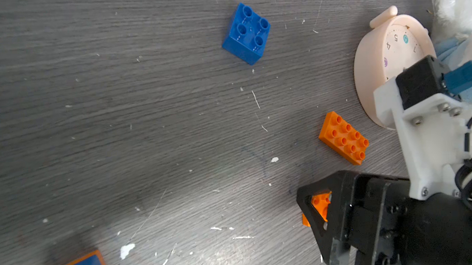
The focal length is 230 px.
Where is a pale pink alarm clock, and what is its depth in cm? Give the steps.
Position in the image: (397, 43)
Edges: (358, 97), (416, 20)
Apparent size = sqrt((416 - 358)**2 + (97 - 20)**2) = 96 px
Real size ~ 11.8 cm
Distance = focal length * real size / apparent size = 230 * 11.8 / 96 = 28.3 cm
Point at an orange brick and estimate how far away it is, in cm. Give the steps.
Position in the image: (339, 135)
Edges: (335, 150), (352, 127)
Apparent size = sqrt((352 - 335)**2 + (150 - 127)**2) = 29 px
Real size ~ 3.1 cm
Distance = focal length * real size / apparent size = 230 * 3.1 / 29 = 24.6 cm
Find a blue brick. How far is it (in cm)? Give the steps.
Position in the image: (243, 43)
Edges: (229, 27), (266, 41)
Apparent size = sqrt((266 - 229)**2 + (41 - 27)**2) = 40 px
Real size ~ 3.2 cm
Distance = focal length * real size / apparent size = 230 * 3.2 / 40 = 18.4 cm
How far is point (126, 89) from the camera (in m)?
0.163
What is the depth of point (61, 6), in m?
0.147
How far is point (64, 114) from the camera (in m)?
0.146
